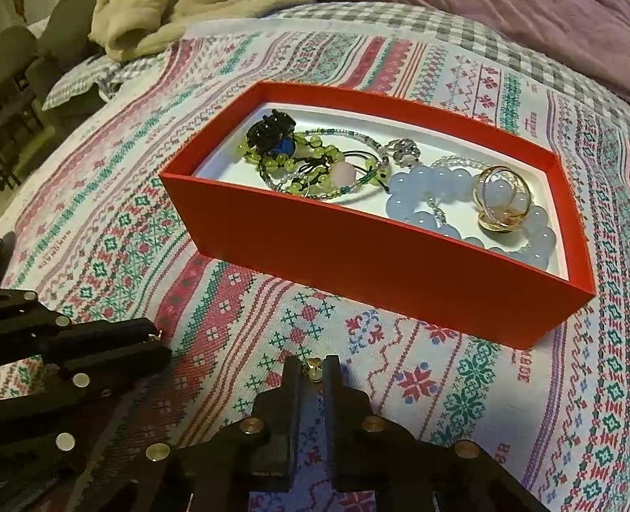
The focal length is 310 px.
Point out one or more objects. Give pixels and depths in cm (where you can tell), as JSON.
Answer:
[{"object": "purple cushion", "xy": [521, 7]}, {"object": "red box", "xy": [371, 269], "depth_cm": 12.7}]

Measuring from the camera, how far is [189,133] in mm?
247

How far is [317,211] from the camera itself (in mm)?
110

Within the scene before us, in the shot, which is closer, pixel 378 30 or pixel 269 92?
pixel 269 92

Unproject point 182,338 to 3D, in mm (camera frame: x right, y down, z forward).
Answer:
(-70, 42, 146)

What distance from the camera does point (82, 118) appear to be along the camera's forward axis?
771 millimetres

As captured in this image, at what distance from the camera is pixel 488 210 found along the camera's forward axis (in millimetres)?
129

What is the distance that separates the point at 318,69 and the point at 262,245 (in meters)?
0.26

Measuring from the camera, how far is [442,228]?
0.13 meters

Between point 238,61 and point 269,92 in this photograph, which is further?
point 238,61

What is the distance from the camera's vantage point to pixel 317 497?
102 millimetres

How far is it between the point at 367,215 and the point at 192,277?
0.11 meters

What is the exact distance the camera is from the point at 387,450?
0.213 ft

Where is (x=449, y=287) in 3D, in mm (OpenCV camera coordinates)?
(55, 12, 116)

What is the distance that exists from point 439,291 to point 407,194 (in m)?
0.05

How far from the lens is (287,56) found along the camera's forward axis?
1.044ft

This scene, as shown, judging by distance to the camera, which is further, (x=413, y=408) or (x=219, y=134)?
(x=219, y=134)

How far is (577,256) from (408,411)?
0.11 m
